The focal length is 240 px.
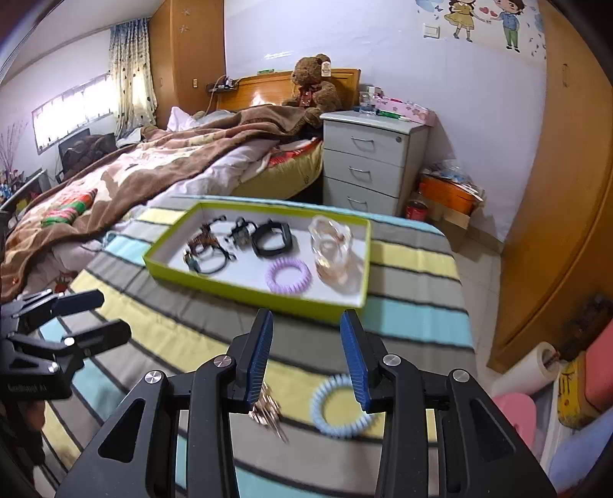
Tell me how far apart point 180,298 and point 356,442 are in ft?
0.784

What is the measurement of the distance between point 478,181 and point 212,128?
1.535 m

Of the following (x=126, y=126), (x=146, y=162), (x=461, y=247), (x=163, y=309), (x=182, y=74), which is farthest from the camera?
(x=126, y=126)

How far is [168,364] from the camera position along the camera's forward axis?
18.7 centimetres

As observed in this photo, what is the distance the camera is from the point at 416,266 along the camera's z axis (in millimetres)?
288

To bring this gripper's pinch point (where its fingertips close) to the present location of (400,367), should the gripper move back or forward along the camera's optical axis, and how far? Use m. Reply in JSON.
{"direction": "back", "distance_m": 0.058}

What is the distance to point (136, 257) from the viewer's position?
0.307 m

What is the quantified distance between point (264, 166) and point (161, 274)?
731mm

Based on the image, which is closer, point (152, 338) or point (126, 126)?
point (152, 338)

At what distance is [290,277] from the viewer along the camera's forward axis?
27.3 centimetres

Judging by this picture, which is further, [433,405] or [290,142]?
[290,142]

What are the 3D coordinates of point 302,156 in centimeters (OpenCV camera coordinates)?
(-0.9, -45.3, 99.2)

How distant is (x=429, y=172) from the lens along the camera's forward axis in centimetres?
104.2

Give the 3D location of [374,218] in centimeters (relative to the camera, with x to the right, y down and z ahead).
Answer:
(11.5, -6.4, 37.3)

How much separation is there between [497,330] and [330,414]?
90.0 centimetres

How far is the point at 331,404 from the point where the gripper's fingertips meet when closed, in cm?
9.4

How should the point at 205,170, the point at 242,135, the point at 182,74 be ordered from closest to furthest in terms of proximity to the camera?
the point at 205,170
the point at 242,135
the point at 182,74

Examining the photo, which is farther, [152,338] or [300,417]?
[152,338]

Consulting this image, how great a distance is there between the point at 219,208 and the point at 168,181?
1.581 feet

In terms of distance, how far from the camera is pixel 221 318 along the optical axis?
234 mm

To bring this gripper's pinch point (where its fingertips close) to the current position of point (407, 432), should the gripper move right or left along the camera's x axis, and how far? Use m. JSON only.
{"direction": "right", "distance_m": 0.026}

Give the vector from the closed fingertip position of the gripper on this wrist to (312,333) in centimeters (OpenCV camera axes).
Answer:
(0.7, 3.7, 9.2)

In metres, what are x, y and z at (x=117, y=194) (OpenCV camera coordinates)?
(-0.652, -0.219, 0.604)

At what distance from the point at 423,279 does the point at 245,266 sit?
22.4 cm

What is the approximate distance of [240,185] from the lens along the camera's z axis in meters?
0.811

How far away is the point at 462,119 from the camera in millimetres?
861

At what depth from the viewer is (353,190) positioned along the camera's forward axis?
1035 mm
